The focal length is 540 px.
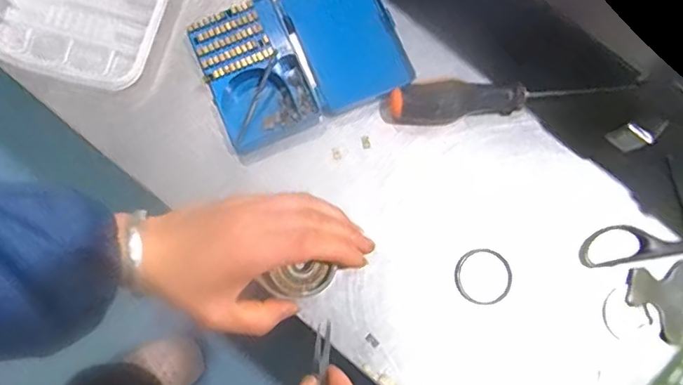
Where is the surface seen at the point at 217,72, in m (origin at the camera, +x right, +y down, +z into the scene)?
(-0.091, -0.088, 0.397)

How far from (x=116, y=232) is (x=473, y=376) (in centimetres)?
26.3

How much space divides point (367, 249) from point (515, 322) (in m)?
0.120

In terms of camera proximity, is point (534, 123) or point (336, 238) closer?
point (336, 238)

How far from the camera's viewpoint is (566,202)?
1.344 feet

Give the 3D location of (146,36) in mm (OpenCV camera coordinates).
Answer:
(-148, -118, 410)

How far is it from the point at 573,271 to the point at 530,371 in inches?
3.12

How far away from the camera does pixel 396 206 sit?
0.409 metres

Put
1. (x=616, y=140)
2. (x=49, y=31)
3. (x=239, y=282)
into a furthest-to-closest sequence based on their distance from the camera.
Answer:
1. (x=49, y=31)
2. (x=616, y=140)
3. (x=239, y=282)

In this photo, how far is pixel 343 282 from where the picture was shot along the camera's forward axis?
1.300ft

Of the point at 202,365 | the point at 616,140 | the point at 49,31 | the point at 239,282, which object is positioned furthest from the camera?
the point at 202,365

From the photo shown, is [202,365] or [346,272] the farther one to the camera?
[202,365]

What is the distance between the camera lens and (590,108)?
0.405 metres

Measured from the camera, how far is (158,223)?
372 millimetres

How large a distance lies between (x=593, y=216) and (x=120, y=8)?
402mm

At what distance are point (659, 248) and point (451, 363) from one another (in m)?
0.178

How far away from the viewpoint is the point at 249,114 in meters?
0.407

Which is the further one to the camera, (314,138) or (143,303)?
(143,303)

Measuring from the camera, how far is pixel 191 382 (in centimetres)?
104.4

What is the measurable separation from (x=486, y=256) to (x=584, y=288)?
74 mm

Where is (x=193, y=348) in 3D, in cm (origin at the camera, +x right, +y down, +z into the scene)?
(-29.0, 30.3, 105.6)

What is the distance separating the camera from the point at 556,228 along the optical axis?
40.5cm

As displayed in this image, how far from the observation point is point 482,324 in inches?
15.43
